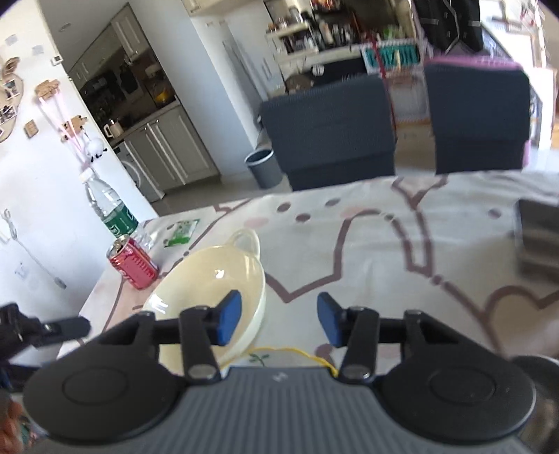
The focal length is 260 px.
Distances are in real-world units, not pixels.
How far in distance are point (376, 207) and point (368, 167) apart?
470 mm

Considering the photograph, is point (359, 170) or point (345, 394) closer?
point (345, 394)

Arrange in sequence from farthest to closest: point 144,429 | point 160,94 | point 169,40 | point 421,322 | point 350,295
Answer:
1. point 160,94
2. point 169,40
3. point 350,295
4. point 421,322
5. point 144,429

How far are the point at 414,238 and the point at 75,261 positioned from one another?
1.088m

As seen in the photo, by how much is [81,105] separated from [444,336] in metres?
1.287

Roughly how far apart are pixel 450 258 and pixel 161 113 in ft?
7.864

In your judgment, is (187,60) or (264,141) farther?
(264,141)

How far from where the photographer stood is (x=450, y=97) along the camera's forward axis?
1.902 feet

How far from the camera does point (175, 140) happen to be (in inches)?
85.33

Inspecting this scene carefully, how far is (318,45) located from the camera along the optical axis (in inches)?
56.81

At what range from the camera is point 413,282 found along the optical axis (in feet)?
0.881

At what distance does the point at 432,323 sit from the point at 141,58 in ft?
8.556

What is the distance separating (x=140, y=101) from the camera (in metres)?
2.320

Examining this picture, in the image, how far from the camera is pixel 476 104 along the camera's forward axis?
1.800 feet

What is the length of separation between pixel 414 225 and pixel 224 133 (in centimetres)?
197.9

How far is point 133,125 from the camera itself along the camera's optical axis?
2.110m

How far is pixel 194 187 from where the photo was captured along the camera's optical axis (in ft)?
8.514

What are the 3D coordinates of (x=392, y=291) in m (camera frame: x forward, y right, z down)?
(0.271, 0.129, 0.062)

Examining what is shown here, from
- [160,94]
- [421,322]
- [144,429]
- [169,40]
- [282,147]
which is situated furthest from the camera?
[160,94]

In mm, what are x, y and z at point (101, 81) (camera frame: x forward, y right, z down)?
(2024, -2036, -1778)

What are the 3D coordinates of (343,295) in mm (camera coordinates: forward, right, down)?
(294, 75, 68)

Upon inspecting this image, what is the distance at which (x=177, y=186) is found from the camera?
2594 mm

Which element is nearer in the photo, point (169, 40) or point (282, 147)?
point (282, 147)
